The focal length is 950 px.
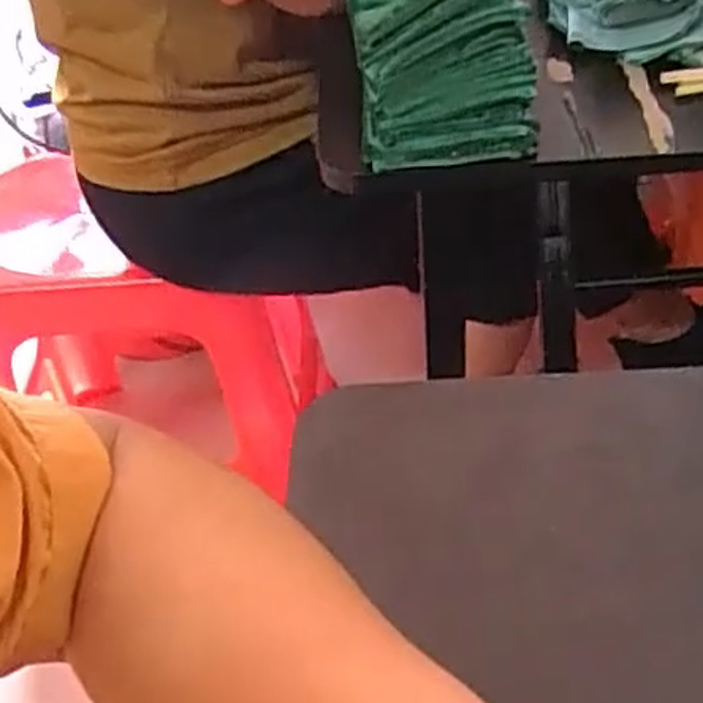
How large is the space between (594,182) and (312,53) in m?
0.266

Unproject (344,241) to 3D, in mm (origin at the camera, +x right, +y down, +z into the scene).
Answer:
(-5, -99, 850)

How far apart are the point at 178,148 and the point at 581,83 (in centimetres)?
33.6

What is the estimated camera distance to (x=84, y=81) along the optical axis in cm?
77.6

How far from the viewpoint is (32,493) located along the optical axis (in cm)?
29.5

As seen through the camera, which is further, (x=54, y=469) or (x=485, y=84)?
(x=485, y=84)

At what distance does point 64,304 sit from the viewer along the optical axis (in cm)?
98.5

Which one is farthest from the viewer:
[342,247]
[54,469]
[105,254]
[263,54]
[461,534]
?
[105,254]

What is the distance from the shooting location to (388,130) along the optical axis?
56.4cm

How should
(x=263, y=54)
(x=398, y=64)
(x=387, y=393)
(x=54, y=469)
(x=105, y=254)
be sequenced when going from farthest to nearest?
(x=105, y=254) → (x=263, y=54) → (x=398, y=64) → (x=387, y=393) → (x=54, y=469)

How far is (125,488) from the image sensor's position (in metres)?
0.328

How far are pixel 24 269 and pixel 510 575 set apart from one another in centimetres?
72.9

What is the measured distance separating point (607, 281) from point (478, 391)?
334mm

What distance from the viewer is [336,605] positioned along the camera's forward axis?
11.56 inches

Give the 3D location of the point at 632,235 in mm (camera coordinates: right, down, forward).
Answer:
(207, -86, 684)

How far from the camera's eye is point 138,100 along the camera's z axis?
77.1 centimetres

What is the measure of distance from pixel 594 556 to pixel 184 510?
0.168 metres

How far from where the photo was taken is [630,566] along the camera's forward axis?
382mm

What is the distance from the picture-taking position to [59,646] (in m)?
0.320

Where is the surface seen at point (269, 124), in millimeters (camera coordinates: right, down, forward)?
(-66, -189, 792)

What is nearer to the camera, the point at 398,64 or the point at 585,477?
the point at 585,477

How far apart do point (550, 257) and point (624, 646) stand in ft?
1.287

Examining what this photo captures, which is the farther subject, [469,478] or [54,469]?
[469,478]
